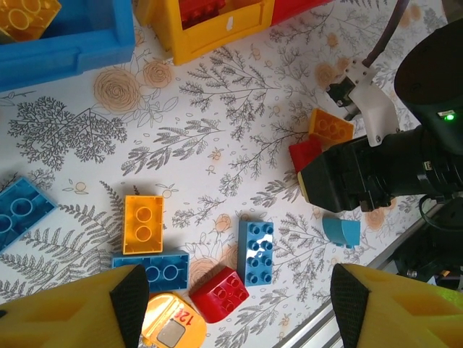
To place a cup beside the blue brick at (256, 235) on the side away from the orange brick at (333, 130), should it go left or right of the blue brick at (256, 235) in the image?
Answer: Left
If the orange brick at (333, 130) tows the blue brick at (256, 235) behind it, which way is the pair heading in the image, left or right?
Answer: Right
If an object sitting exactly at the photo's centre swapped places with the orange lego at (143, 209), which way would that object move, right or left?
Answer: Left
